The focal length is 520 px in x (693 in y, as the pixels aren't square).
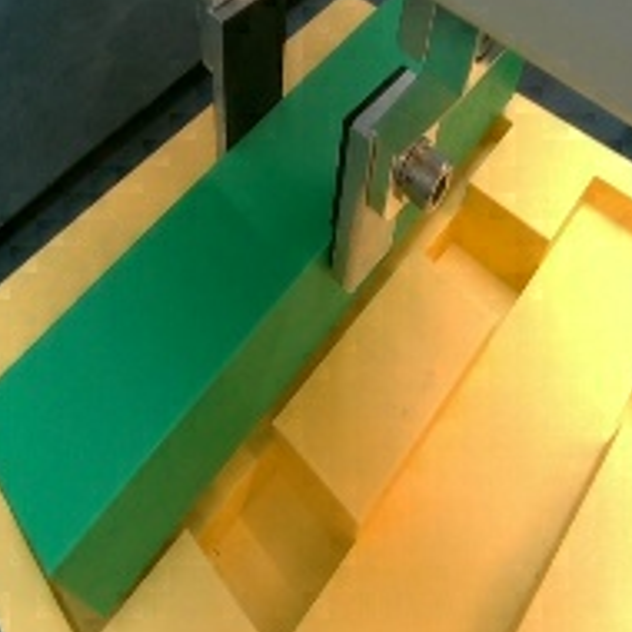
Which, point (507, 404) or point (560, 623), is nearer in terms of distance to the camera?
point (560, 623)

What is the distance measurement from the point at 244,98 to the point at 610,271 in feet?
0.45

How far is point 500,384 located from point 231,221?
0.10 metres

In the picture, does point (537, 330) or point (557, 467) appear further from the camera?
point (537, 330)

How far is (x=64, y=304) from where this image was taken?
17.1 cm

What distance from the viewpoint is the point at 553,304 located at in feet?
0.61

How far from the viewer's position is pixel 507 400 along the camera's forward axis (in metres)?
0.17

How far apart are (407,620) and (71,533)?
3.45 inches

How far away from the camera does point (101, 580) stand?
11.1 centimetres

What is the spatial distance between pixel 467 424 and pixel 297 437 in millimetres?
53

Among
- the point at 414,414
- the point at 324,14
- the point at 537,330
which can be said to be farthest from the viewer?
the point at 324,14

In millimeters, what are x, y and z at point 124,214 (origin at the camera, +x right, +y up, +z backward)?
(-72, 29, -189)

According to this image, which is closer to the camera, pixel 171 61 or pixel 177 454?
pixel 177 454

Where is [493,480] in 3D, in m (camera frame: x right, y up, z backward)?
(0.052, -0.036, -0.158)

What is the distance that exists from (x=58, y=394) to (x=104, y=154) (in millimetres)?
200

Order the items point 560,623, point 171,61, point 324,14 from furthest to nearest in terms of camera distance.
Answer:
point 171,61
point 324,14
point 560,623

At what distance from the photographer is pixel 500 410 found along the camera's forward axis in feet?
0.55

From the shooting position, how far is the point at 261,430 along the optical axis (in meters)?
0.16

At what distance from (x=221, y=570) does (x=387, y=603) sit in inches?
2.00

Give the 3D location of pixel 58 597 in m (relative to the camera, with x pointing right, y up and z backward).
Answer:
(-0.069, -0.056, -0.133)

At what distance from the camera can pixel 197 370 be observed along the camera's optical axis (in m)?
0.11

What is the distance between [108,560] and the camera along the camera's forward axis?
0.11 meters

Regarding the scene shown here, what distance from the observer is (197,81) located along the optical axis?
31.0 centimetres
